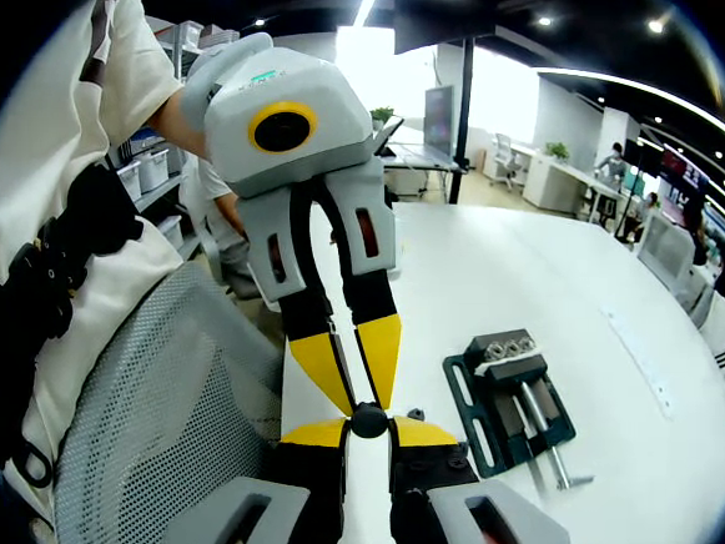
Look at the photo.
Q1. At what distance from the camera does point column 165, row 332 appear? Tell me briefly.
A1. Estimated at 0.174 m.

Q2. At what distance from the camera does point column 563, row 411 appear? Tell me briefly.
A2. Estimated at 0.214 m.

Q3. At what distance from the camera does point column 189, row 342 appear? Tell me briefly.
A3. Estimated at 0.200 m.

Q4. At what distance from the camera does point column 283, row 260 appear? Tell me briefly.
A4. Estimated at 0.125 m.

Q5. At what distance from the camera does point column 478, row 157 appear? Tell me briefly.
A5. Estimated at 4.358 m.

Q6. At what distance from the camera does point column 288, row 281 appear? Tell me briefly.
A6. Estimated at 0.123 m.

Q7. In this picture, how far from the camera is point column 298, row 439? Tell me briefly.
A7. Depth: 0.078 m.

